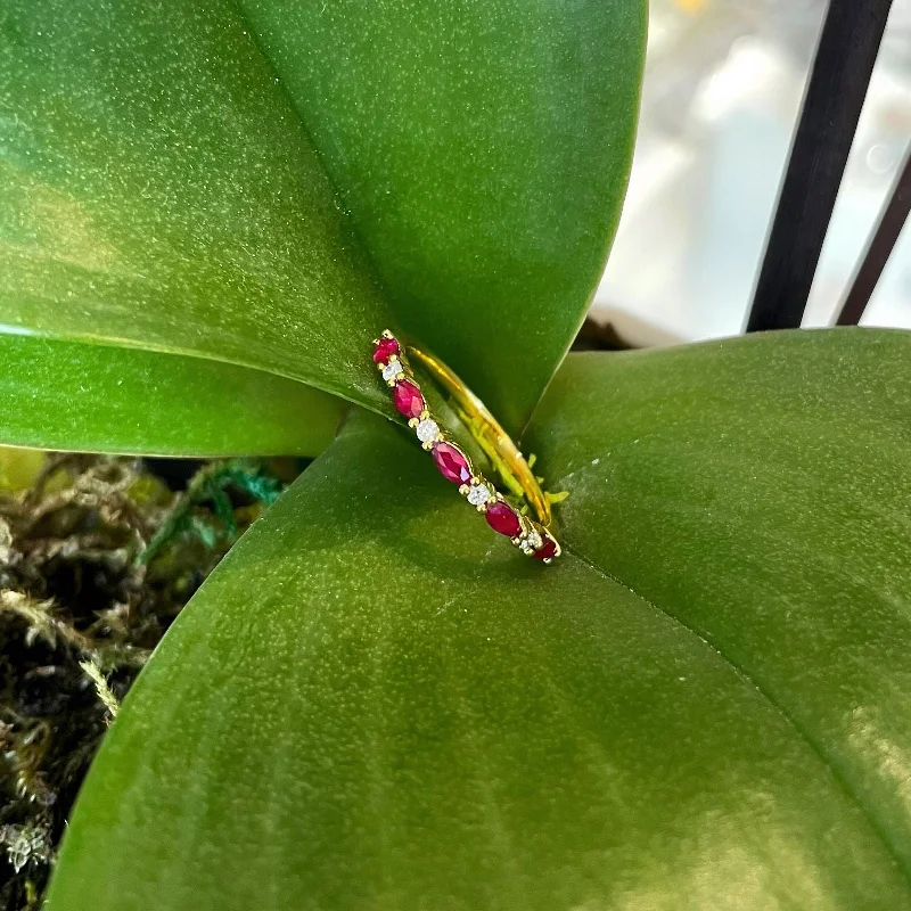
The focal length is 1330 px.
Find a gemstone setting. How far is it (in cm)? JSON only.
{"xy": [456, 458], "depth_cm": 9.1}
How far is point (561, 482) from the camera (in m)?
0.10
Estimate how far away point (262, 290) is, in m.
0.08
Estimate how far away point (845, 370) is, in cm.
9.1
